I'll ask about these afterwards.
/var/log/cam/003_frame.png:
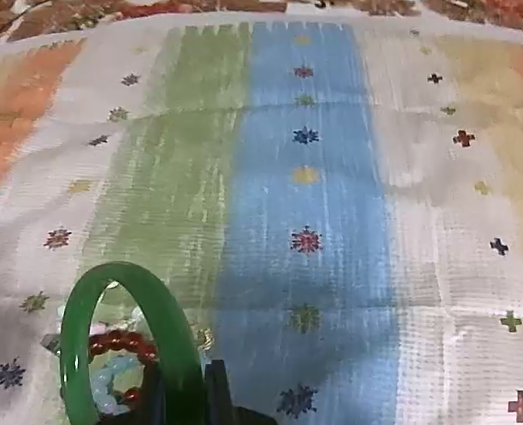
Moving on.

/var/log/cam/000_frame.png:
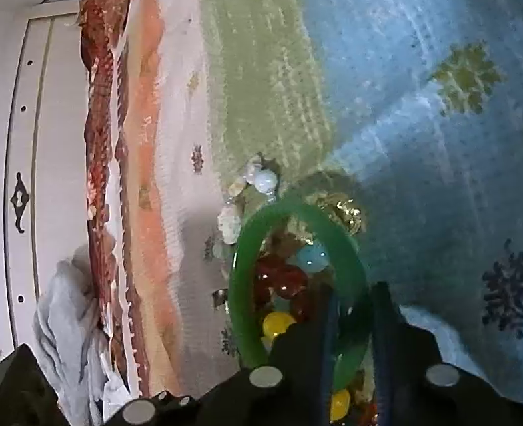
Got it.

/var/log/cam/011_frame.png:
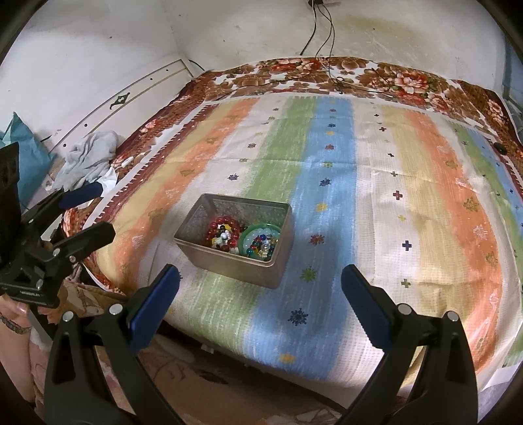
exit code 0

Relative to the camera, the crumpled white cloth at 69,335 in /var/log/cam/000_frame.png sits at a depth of 70.5 centimeters.
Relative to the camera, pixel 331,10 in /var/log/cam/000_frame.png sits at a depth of 14.4 centimeters.
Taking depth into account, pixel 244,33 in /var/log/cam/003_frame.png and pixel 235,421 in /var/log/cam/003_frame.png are 52.7 centimeters apart.
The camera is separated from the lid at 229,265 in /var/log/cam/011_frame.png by 23.7 centimeters.
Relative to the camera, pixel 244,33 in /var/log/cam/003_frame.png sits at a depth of 54.9 centimeters.
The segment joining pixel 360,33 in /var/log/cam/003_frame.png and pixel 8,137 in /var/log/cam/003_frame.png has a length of 42.0 centimeters.
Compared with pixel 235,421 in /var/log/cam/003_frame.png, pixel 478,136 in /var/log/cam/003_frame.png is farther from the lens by 30.6 centimeters.
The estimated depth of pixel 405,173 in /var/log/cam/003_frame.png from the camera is 36.8 centimeters.
